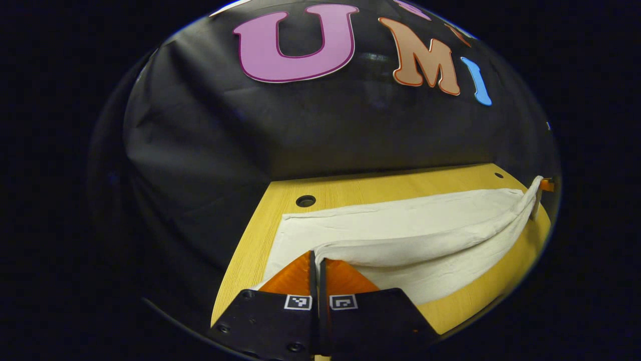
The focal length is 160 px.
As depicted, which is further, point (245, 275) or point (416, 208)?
point (416, 208)

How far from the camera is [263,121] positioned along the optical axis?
336mm

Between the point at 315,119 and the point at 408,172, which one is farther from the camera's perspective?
the point at 408,172

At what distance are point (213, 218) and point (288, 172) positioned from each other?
0.309 m

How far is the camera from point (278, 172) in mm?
454

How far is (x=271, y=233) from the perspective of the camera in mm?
303

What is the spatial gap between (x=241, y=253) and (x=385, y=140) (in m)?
0.430

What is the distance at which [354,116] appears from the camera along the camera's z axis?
0.324 m

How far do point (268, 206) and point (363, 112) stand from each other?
13.62 inches

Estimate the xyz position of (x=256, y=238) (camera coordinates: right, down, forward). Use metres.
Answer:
(-0.130, 0.126, 0.291)

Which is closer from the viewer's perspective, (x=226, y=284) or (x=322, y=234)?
(x=226, y=284)

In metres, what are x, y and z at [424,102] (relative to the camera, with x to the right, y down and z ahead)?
(0.260, -0.232, 0.288)

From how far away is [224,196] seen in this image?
433mm

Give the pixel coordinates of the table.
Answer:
(350, 193)

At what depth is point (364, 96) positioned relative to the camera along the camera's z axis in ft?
0.958

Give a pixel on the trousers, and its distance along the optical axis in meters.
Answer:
[400,225], 0.272 meters

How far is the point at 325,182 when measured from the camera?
48.3 centimetres

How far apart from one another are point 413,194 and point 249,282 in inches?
16.73

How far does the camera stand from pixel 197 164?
1.176 feet
